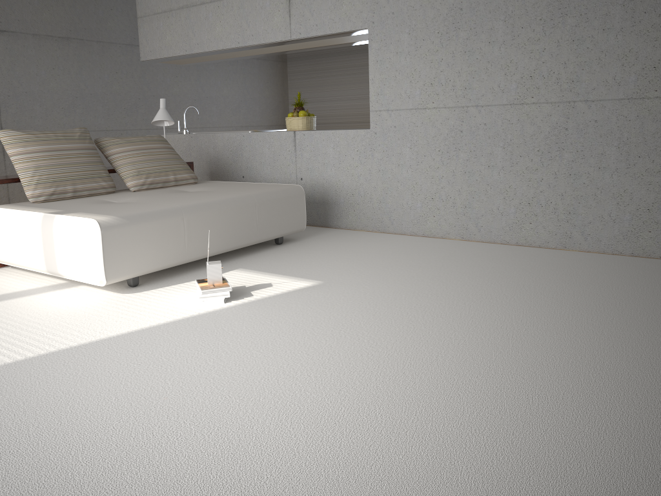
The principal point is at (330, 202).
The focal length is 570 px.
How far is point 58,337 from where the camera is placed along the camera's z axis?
3017 mm

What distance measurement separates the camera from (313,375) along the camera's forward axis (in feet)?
8.06

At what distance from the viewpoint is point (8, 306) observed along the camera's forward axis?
11.8ft

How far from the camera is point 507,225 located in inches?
192

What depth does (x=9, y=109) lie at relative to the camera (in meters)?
6.95

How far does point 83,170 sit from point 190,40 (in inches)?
102

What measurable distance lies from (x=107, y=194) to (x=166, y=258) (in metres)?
1.37

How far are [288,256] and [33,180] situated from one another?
2.13 meters

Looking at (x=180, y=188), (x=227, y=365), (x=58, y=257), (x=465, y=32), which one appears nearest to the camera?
(x=227, y=365)

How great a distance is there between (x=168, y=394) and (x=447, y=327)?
144 cm

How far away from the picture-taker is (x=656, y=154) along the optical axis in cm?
418

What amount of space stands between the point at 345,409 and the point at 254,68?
899cm

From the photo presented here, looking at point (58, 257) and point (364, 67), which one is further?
point (364, 67)

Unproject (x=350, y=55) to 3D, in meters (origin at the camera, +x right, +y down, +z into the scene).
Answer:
(0.36, -2.65, 10.33)

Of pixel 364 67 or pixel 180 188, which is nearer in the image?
pixel 180 188

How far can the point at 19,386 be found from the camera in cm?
244

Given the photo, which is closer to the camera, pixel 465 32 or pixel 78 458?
pixel 78 458

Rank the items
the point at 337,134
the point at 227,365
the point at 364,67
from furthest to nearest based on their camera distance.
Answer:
the point at 364,67, the point at 337,134, the point at 227,365

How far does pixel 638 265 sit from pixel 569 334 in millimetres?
1624

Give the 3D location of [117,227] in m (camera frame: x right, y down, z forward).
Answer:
(-1.38, 0.16, 3.71)

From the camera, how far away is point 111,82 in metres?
8.07

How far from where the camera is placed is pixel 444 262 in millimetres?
4348

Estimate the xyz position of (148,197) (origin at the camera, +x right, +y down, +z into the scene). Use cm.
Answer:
(-150, -4, 471)
